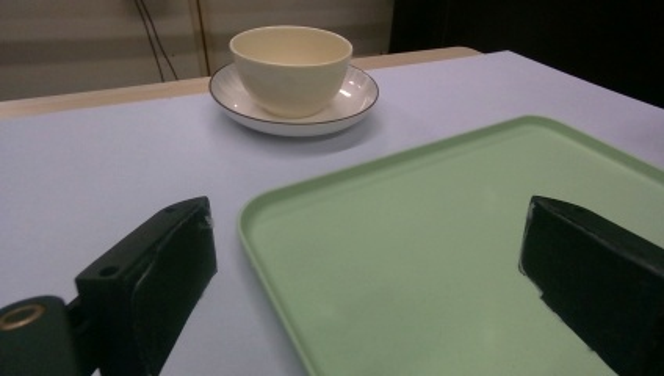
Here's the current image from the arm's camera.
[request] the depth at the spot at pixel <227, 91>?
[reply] The spot at pixel <227, 91> sits about 0.375 m away.
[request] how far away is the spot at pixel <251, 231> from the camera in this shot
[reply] 0.237 m, roughly.
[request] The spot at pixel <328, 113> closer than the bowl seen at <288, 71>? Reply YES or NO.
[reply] NO.
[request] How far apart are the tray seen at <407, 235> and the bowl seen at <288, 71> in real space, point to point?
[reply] Best guess: 0.172 m.
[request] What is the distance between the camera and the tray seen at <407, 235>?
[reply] Around 0.247 m.
